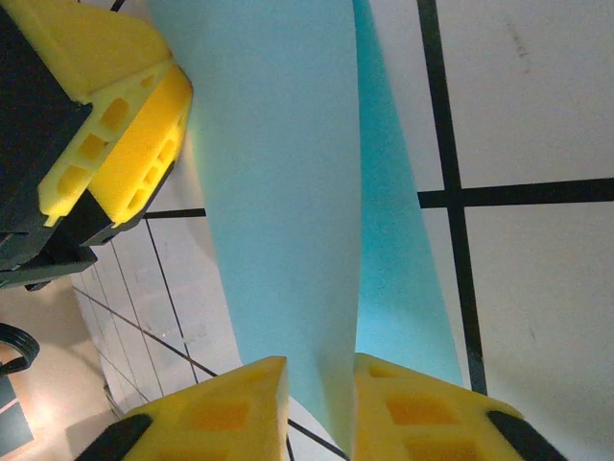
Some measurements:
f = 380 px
### what move, relative to the hand itself, reaches the sheet located at <278, 192>
I need it in mm.
left 11 mm, then up 29 mm, then forward 49 mm

